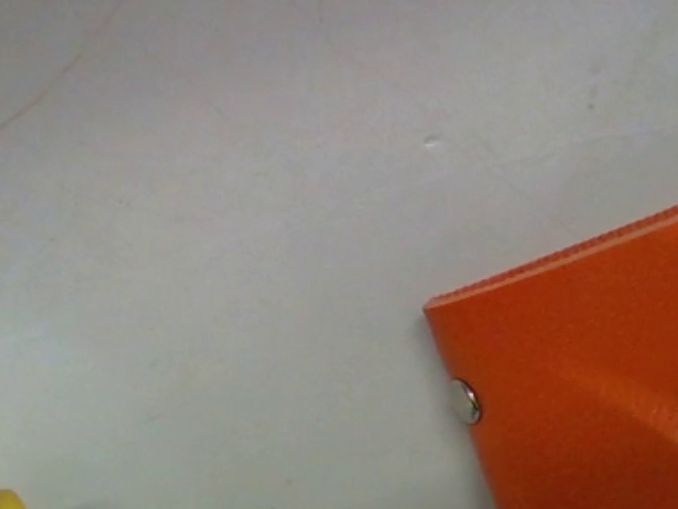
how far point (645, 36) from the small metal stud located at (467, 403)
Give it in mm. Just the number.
59
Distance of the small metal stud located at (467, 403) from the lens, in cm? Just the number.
9.5
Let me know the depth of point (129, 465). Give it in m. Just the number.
0.106
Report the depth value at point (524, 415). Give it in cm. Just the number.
9.1
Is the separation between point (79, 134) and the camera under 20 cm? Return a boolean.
True
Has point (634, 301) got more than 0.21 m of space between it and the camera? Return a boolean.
False
